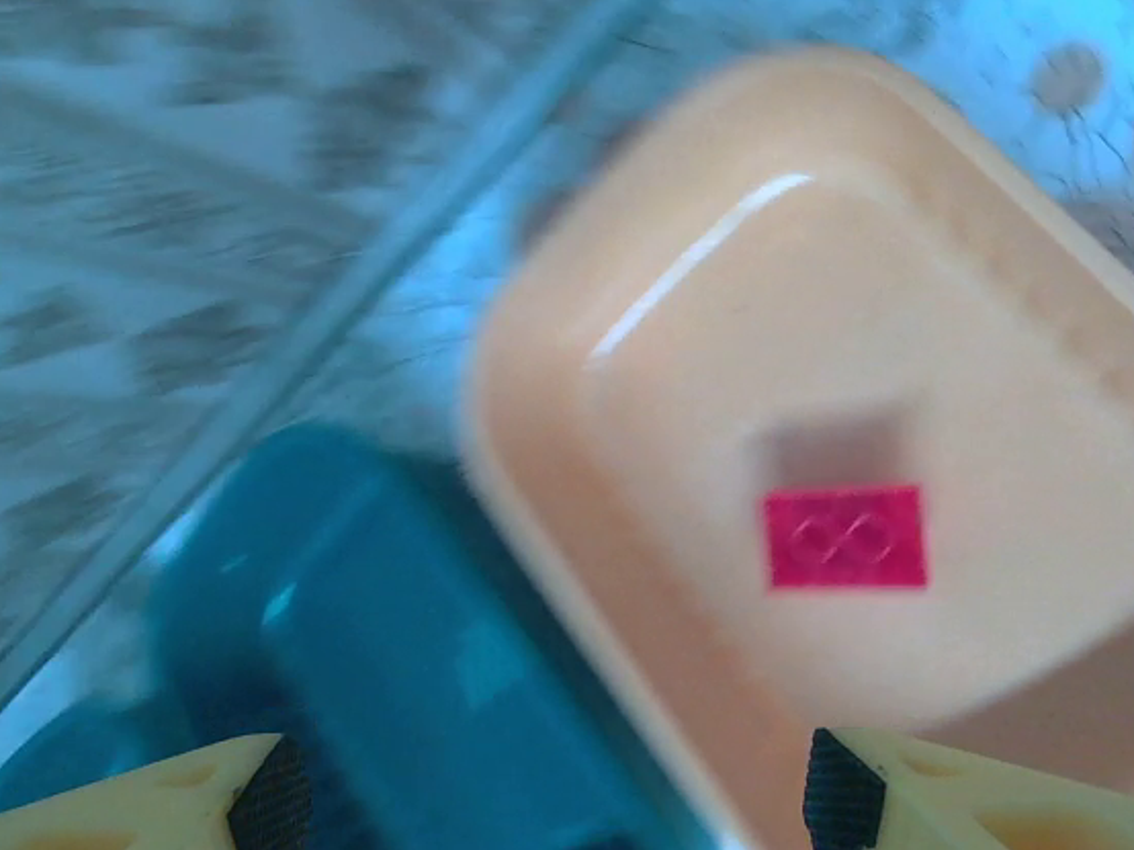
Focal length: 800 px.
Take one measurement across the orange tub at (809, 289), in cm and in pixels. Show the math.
Actual size ≈ 16.9 cm
Opposite edges: (640, 726), (1131, 276)
Size in pixels = sqrt((1131 - 640)^2 + (726 - 276)^2) = 666 px
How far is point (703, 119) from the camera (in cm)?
22.5
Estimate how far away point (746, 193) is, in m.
0.266
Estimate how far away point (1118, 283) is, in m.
0.181
